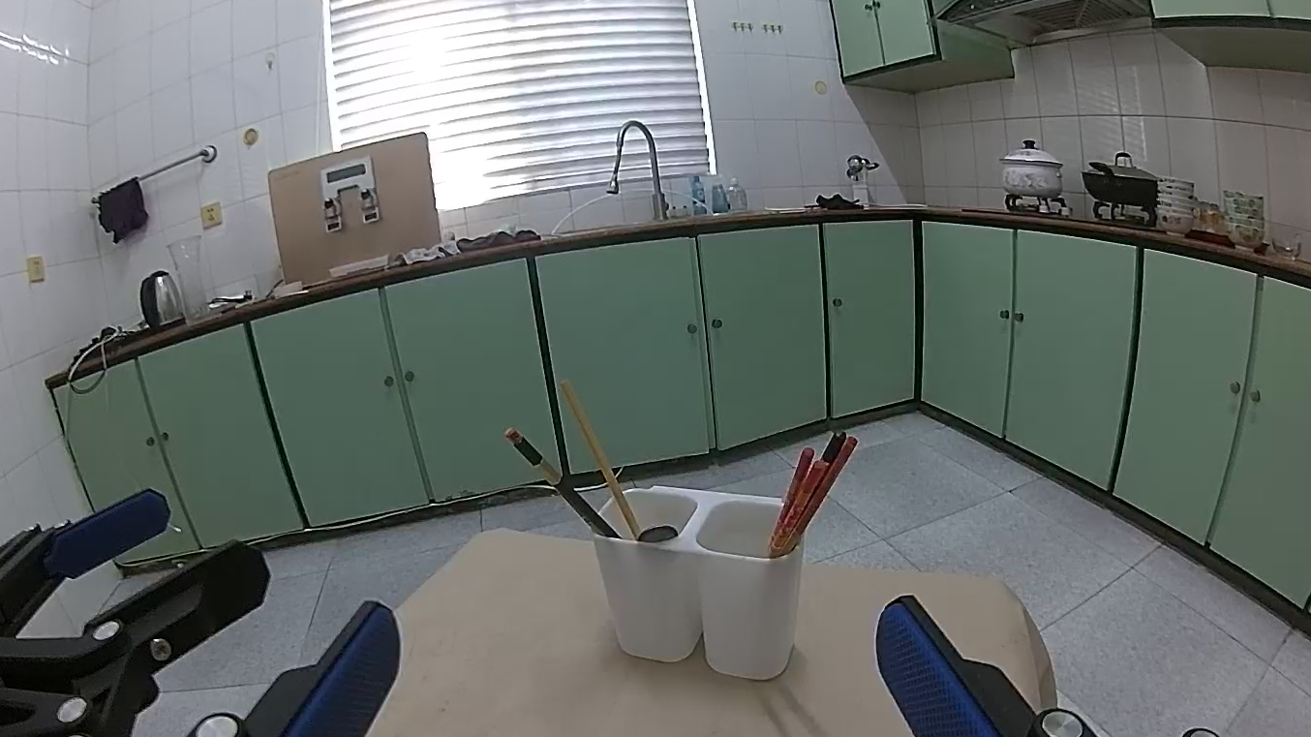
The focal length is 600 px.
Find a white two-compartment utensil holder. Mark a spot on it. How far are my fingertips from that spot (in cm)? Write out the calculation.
Where the fingertips would meet: at (641, 597), depth: about 12.9 cm
White two-compartment utensil holder: at (710, 584), depth: about 39.8 cm
Forward = object depth - fingertip depth = 39.8 - 12.9 = 26.9 cm
Right of the fingertips: about 4.9 cm
Down from the fingertips: about 6.7 cm
Straight-line distance = sqrt(forward^2 + right^2 + down^2) = sqrt(26.9^2 + 4.9^2 + 6.7^2) = 28.2 cm
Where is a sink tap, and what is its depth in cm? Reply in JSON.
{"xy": [613, 191], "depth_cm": 187.6}
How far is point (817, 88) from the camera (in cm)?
219.3
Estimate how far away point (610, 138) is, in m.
2.076
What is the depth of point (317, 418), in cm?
160.1
